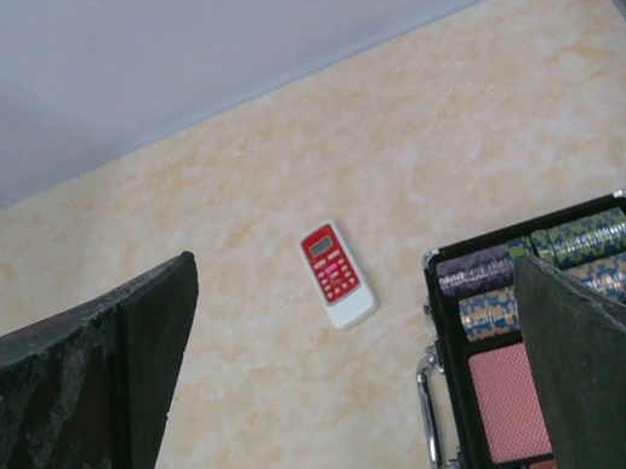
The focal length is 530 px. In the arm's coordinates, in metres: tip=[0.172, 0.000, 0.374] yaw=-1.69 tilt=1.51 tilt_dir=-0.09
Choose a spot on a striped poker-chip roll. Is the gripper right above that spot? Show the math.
Striped poker-chip roll: at (487, 309)
Spot straight below the gripper: (542, 467)
Offset right in the image ≈ -0.017 m
Offset up in the image ≈ 0.120 m
Image right, in the arm's axes = (cos(yaw), sin(yaw)) = (cos(-1.69), sin(-1.69)) = (-0.119, -0.993)
Image up, in the arm's axes = (-sin(yaw), cos(yaw)) = (0.993, -0.119)
Move = offset right × image right + offset up × image up = -0.017 × (-0.119, -0.993) + 0.120 × (0.993, -0.119) = (0.121, 0.003) m
Goal = tip + move = (0.172, 0.000) + (0.121, 0.003) = (0.293, 0.003) m
Length of the move = √(0.121² + 0.003²) = 0.121 m
Lined up (within 0.02 m)? 0.121 ≥ 0.02, so no
